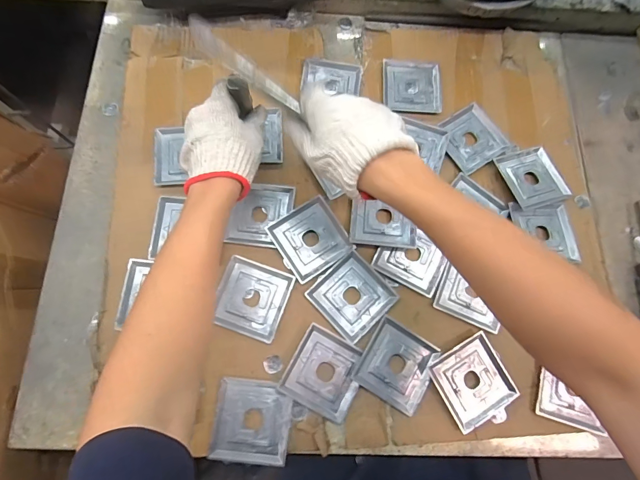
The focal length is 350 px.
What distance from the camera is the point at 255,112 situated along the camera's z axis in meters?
0.45

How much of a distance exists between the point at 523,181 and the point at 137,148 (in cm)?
55.7

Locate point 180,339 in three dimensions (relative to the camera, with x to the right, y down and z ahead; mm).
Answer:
(-110, 79, 280)

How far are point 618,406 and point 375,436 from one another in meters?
0.27

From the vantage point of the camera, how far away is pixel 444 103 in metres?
0.55

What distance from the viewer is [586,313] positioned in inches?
9.78

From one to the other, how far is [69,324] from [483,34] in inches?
29.80

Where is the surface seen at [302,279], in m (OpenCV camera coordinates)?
(-0.023, 0.052, 0.466)

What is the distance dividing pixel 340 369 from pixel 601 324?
0.918 ft

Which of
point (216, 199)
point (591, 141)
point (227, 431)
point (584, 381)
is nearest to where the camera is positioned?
point (584, 381)

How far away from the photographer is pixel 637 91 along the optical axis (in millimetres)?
591

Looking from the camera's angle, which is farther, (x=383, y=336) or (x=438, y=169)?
(x=438, y=169)

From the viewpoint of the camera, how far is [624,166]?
1.799 ft

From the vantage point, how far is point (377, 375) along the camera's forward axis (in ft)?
1.44

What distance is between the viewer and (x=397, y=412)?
0.43 meters

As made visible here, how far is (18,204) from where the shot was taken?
1.994 ft

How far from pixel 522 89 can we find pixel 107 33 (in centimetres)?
66.6

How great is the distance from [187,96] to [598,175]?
63.3cm

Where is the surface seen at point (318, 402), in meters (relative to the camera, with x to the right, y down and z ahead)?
(-0.002, 0.198, 0.431)

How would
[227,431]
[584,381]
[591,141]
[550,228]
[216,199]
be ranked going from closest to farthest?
1. [584,381]
2. [216,199]
3. [227,431]
4. [550,228]
5. [591,141]

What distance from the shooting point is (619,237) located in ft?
1.69

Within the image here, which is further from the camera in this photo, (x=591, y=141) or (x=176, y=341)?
(x=591, y=141)

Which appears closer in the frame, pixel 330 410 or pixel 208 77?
pixel 330 410
